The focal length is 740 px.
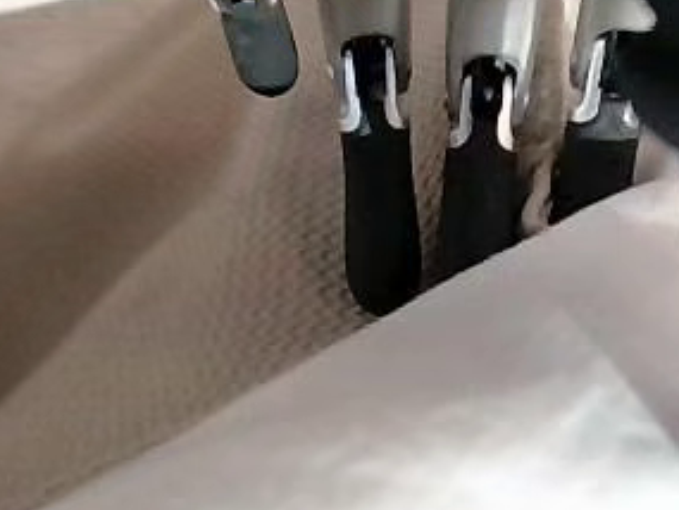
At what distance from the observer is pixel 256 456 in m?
0.114

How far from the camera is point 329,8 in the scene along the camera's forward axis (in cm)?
13.3

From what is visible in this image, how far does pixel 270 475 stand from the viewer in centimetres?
11.3

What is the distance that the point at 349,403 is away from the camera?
0.384 ft

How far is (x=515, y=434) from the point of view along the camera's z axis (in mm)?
110

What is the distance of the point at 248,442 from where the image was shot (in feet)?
0.380

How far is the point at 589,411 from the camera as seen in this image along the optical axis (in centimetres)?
11.0
